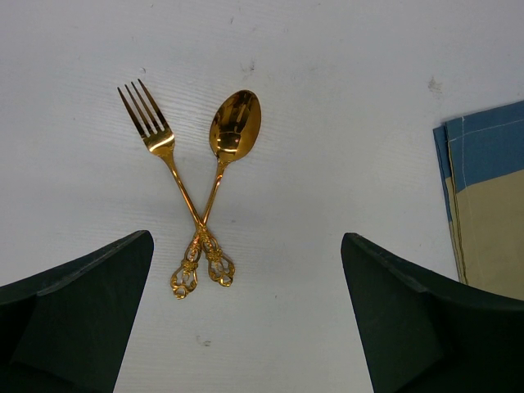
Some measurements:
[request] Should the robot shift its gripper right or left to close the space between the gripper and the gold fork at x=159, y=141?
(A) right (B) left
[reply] B
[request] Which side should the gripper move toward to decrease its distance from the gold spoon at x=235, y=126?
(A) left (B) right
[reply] A
